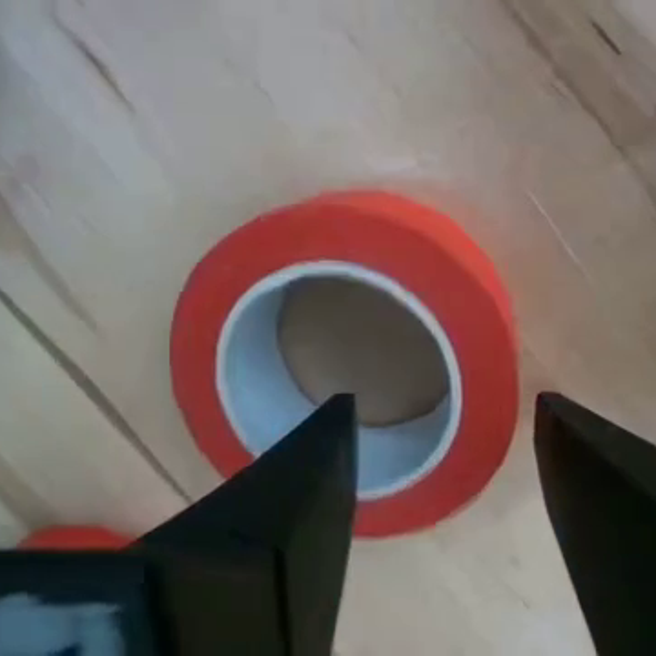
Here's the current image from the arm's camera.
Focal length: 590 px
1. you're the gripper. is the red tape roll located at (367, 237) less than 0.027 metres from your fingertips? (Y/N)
N.
